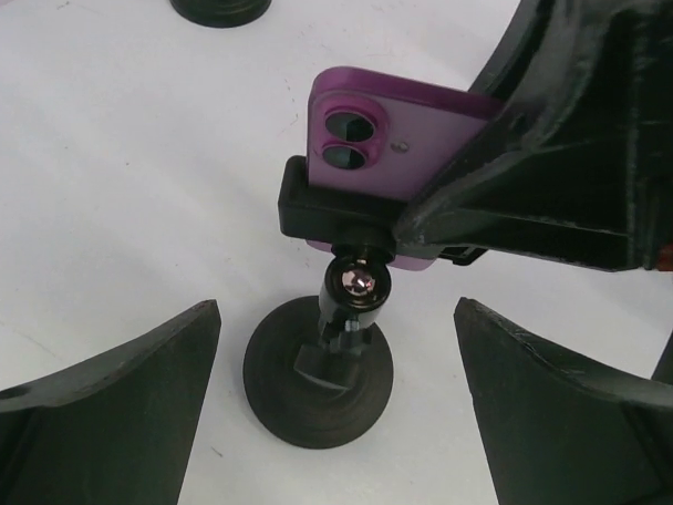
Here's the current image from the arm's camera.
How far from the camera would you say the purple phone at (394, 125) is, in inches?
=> 5.2 in.
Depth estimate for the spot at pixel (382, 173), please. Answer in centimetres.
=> 15.3 cm.
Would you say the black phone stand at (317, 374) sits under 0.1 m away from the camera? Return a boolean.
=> False
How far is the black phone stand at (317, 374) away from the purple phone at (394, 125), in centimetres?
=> 11.4 cm.
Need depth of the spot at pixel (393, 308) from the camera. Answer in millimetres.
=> 358 mm.
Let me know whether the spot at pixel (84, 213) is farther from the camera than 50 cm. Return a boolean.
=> False
